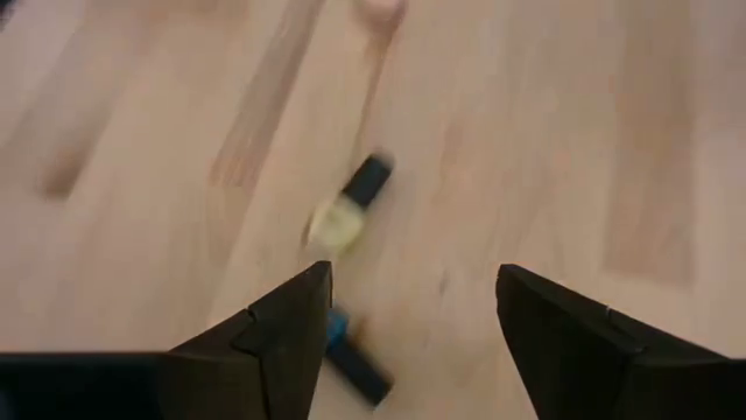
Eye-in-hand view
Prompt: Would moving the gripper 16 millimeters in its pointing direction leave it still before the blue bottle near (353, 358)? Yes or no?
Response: yes

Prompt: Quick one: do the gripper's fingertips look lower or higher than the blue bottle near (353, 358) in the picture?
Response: higher

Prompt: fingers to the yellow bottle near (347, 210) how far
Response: about 0.085 meters

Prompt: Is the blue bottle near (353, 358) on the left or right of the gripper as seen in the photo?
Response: left

